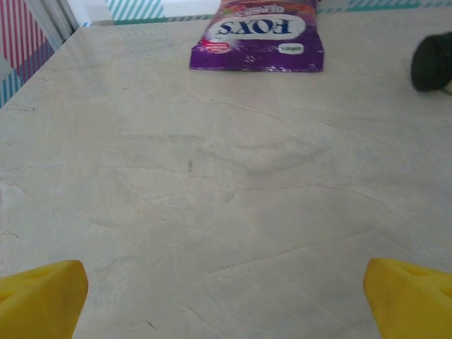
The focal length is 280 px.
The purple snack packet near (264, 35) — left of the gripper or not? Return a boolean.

False

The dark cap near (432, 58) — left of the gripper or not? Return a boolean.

False

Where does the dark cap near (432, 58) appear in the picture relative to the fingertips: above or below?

Above

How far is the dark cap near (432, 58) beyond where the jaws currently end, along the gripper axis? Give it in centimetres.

Roughly 16.9 cm

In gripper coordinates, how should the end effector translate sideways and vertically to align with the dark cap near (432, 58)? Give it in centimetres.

Right by 16.8 cm / up by 5.7 cm

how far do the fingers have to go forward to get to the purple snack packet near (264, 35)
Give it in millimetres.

Roughly 245 mm

